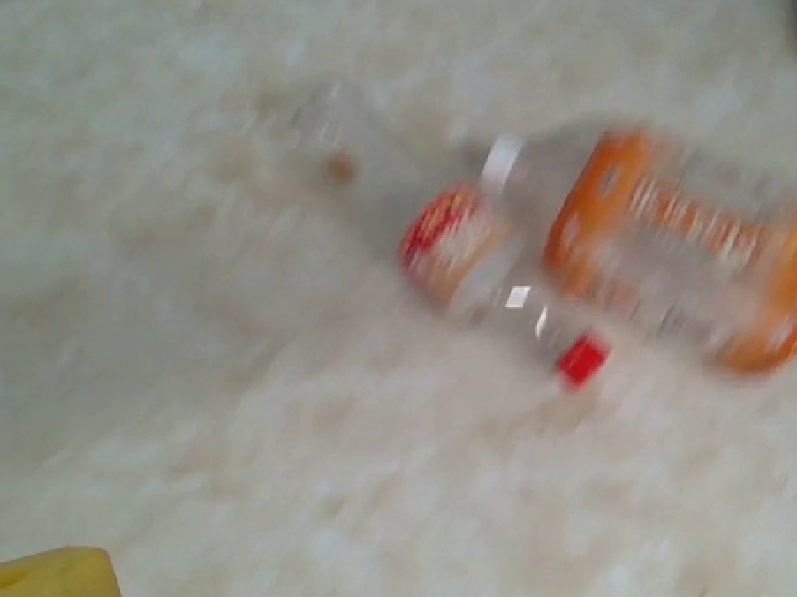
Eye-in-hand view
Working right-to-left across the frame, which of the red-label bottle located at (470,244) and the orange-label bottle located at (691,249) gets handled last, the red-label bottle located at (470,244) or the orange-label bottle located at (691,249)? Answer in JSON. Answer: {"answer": "the red-label bottle"}
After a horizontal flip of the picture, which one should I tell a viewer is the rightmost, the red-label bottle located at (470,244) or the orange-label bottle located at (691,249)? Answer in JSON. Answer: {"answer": "the red-label bottle"}
